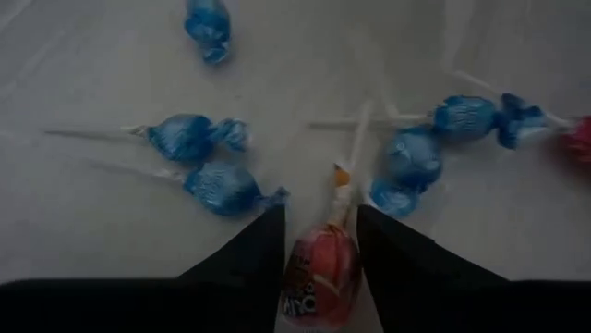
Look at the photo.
From this vantage point, how far off is the red-wrapped lollipop @ (321, 276) (inches)? Round it. Use a full sentence.
In camera coordinates, the red-wrapped lollipop @ (321, 276) has a depth of 4 in.
In this picture, how far from the camera is the spot at (556, 209) (inches)? Round it. Use a full sentence.
Seen from the camera, the spot at (556, 209) lies at a depth of 5 in.
Say the depth of the spot at (56, 92). (in inches) Round it. Use a full sentence.
The spot at (56, 92) appears at a camera distance of 5 in.
Estimate the distance that separates the spot at (367, 228) and the spot at (156, 106). (in inches) Round it. Use a full sentence.
The estimated distance from the spot at (156, 106) to the spot at (367, 228) is 4 in.
closest to cam between the spot at (367, 228) and the spot at (139, 141)? Use a full sentence.
Comparing the spot at (367, 228) with the spot at (139, 141), the nearer to the camera is the spot at (367, 228).
Give the 3D distance separating the red-wrapped lollipop @ (321, 276) and the spot at (556, 209). (in inches) Round it. Use a full sentence.
The distance of the red-wrapped lollipop @ (321, 276) from the spot at (556, 209) is about 4 in.
Camera-to-spot at (439, 30) range (inches)? Round it. Use a full sentence.
Seen from the camera, the spot at (439, 30) lies at a depth of 6 in.
From this vantage point, how far off is the spot at (240, 80) (inches)? Round it. Use a full sentence.
From where the picture was taken, the spot at (240, 80) is about 6 in away.
